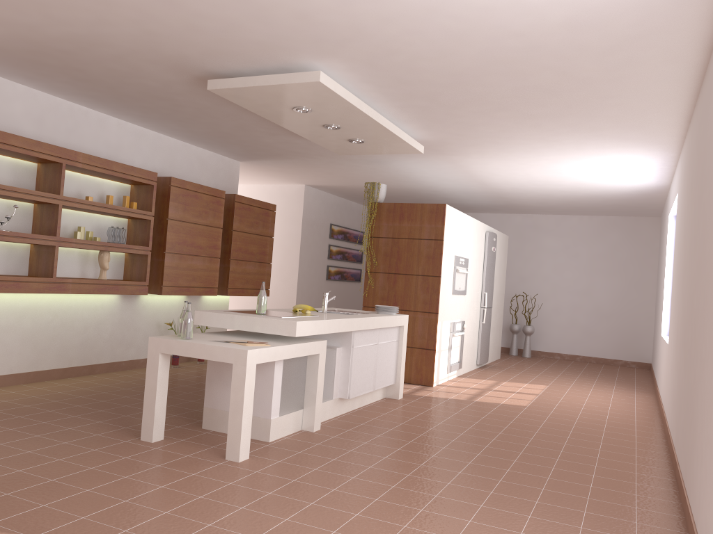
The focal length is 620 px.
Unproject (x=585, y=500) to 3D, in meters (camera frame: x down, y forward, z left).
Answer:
(1.26, 3.33, -1.24)

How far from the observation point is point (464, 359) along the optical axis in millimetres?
7902

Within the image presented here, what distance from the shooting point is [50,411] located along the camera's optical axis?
14.3 feet

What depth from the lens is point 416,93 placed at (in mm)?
4545

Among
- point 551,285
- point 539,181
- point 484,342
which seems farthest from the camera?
point 551,285

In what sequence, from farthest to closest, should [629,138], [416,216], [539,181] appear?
[539,181] > [416,216] > [629,138]

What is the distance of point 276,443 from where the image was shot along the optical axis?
400 centimetres

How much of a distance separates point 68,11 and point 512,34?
98.4 inches

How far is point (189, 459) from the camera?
3.53 metres

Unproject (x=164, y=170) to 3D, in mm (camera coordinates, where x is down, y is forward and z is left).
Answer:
(-1040, 6660, 2069)

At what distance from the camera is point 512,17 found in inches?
125

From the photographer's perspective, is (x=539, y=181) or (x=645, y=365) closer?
(x=539, y=181)

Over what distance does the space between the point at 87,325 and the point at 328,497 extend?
12.2 feet

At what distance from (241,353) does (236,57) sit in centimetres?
195

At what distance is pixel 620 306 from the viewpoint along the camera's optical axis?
33.8 ft

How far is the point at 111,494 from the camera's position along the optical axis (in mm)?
2909

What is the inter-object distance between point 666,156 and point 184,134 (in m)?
4.83

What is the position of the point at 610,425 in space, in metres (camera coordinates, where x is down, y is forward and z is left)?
(1.38, 5.36, -2.20)

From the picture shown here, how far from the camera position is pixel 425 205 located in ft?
22.4

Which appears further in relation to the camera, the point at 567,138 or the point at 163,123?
the point at 163,123

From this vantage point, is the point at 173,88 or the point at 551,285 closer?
the point at 173,88

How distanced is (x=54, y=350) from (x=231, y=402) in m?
2.77

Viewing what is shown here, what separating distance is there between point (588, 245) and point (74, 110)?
8258 millimetres
